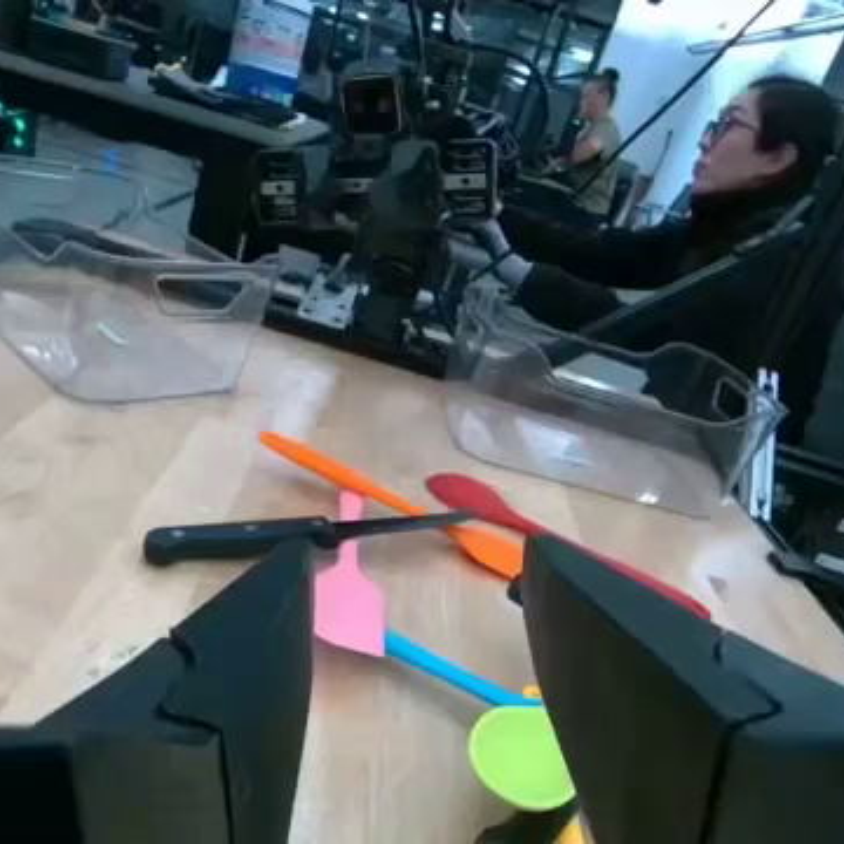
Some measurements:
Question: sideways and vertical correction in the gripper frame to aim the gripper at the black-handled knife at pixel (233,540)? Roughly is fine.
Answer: Left 7cm, down 13cm.

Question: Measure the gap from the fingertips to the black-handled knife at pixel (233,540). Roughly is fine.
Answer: 29cm.

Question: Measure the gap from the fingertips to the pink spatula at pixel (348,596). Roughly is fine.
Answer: 26cm.

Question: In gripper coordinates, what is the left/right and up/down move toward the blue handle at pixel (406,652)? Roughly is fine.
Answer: Right 2cm, down 16cm.

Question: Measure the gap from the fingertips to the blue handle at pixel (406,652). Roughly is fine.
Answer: 25cm.

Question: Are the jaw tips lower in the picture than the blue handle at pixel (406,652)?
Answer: No.

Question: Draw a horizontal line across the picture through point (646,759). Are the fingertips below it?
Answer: No.

